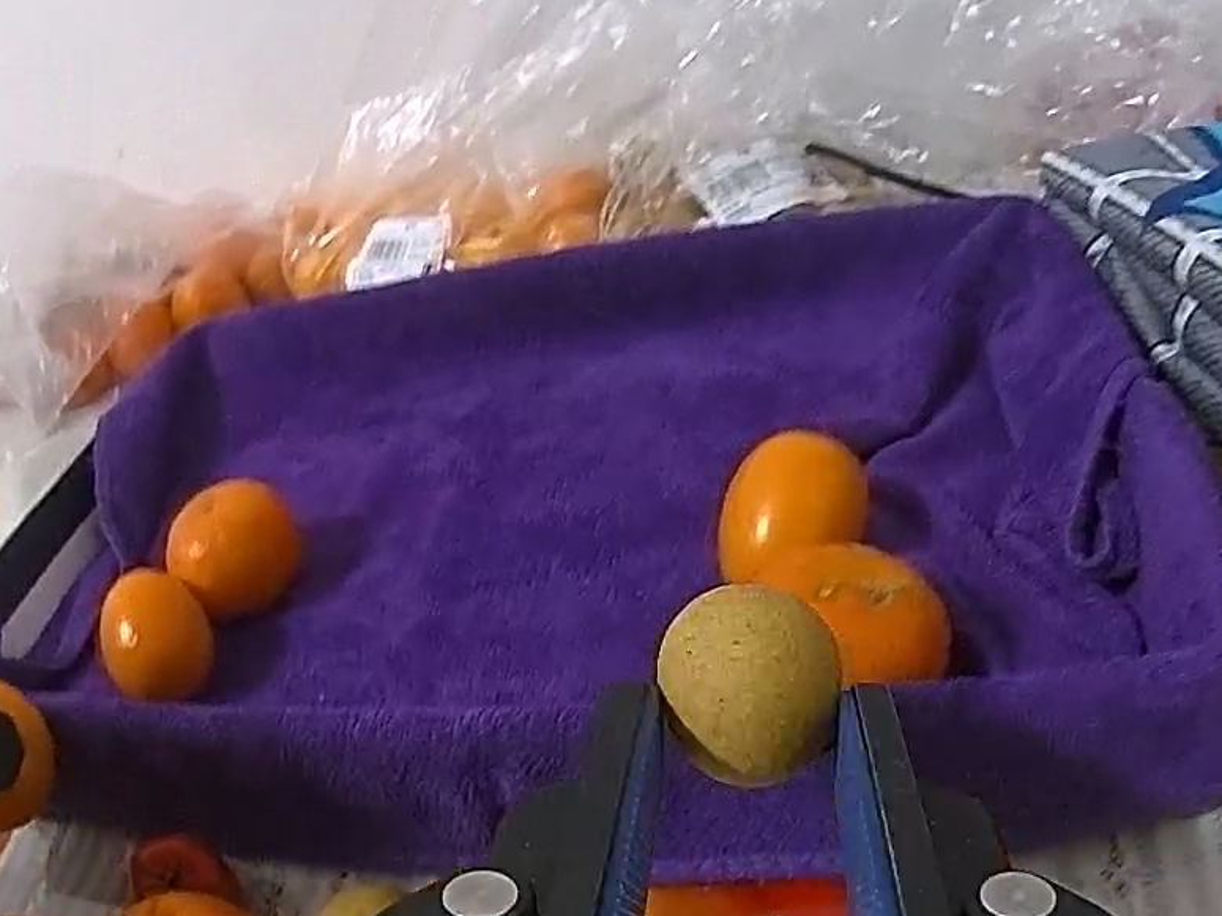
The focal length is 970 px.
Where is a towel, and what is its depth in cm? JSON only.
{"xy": [506, 454], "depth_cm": 28.7}
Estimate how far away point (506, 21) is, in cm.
42.6
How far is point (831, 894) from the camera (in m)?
0.161
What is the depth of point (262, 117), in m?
0.469
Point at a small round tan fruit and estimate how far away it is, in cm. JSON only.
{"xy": [751, 675], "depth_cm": 11.1}
